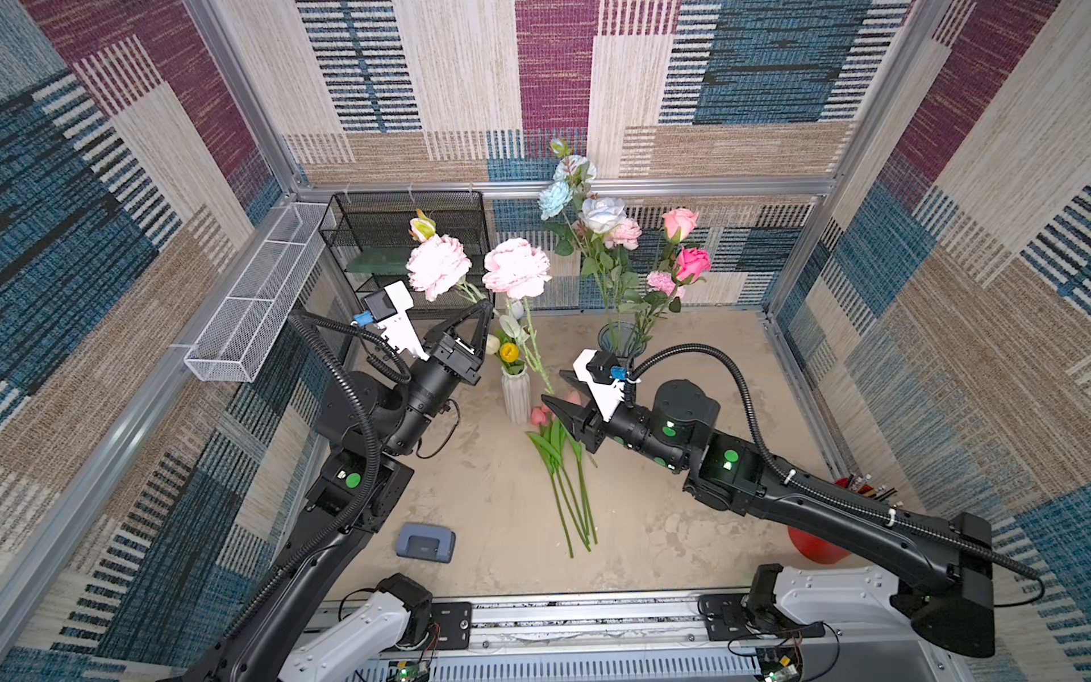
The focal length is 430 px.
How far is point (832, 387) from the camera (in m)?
1.029
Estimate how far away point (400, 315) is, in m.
0.474
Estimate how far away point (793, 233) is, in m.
1.088
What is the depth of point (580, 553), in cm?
83.1
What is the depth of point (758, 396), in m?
1.054
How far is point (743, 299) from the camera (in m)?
1.260
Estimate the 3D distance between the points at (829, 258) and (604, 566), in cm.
86.6
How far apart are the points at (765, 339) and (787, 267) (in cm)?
19.6
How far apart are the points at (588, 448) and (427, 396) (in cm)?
22.4
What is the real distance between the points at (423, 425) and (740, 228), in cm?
94.3
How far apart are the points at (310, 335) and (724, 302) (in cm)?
116.7
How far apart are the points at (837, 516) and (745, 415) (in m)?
0.133
